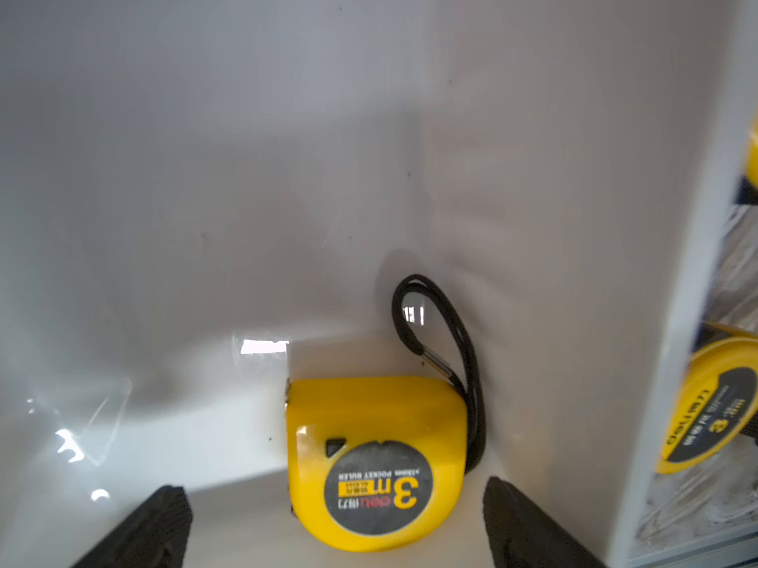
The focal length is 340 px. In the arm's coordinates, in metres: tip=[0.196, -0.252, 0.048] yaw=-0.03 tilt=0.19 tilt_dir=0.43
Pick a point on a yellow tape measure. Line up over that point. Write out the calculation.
Yellow tape measure: pixel (377, 460)
Going straight down, the gripper lands at: (332, 477)
Error right in the picture ~ 0.014 m
Error up in the picture ~ 0.004 m
Picture right, in the arm's axes = (cos(yaw), sin(yaw)) = (cos(-0.03), sin(-0.03)) = (1.000, -0.030)
Picture up, in the arm's axes = (-sin(yaw), cos(yaw)) = (0.030, 1.000)
Move = error right * picture right + error up * picture up = 0.014 * (1.000, -0.030) + 0.004 * (0.030, 1.000) = (0.014, 0.004) m
New position = tip + move = (0.196, -0.252) + (0.014, 0.004) = (0.210, -0.248) m
Length of the move = sqrt(0.014**2 + 0.004**2) = 0.015 m
Lined up to begin with (within 0.02 m)? 0.015 < 0.02, so yes
